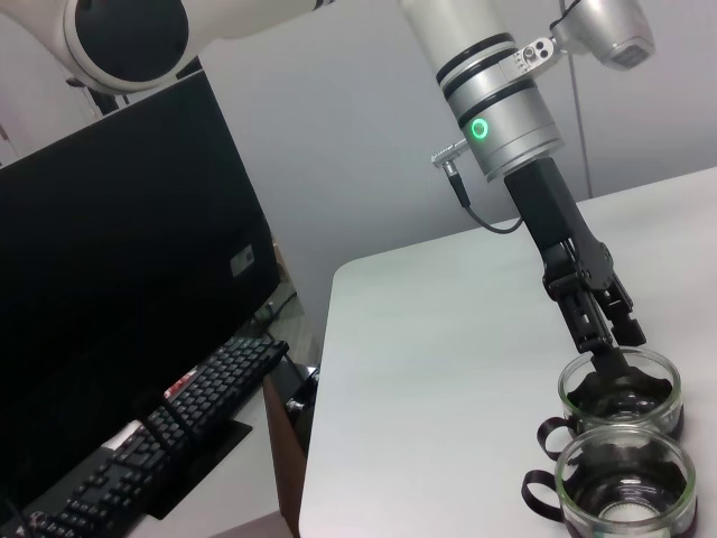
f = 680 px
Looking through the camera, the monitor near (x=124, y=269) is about 80.8 cm away.
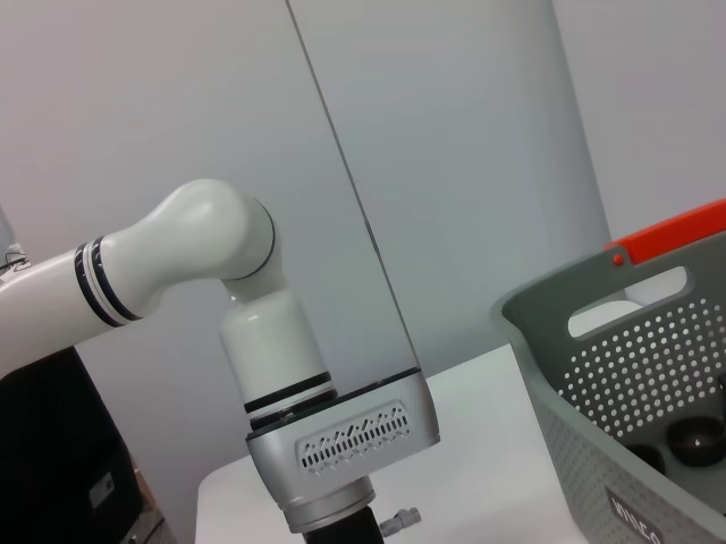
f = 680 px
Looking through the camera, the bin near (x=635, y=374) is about 57.6 cm away.
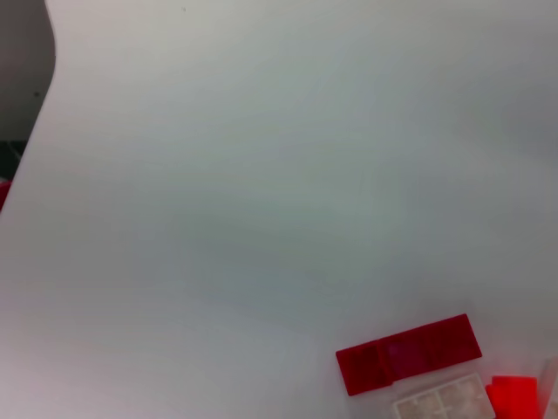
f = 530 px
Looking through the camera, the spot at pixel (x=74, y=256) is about 20.3 cm away.
